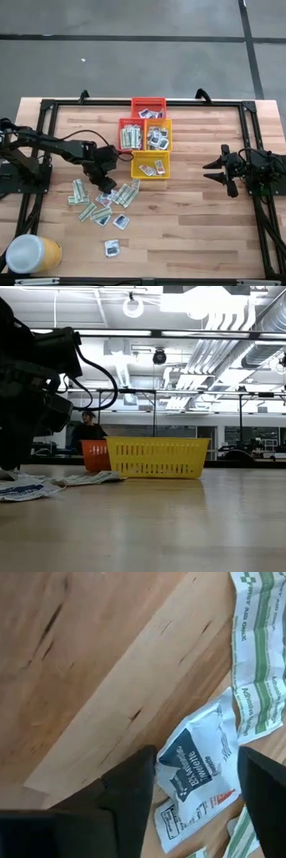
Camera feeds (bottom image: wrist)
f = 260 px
TCP correction for the white square packet at pixel (190, 774): left 0.3 cm and down 0.7 cm
depth at the white square packet at pixel (190, 774): 11.3 cm
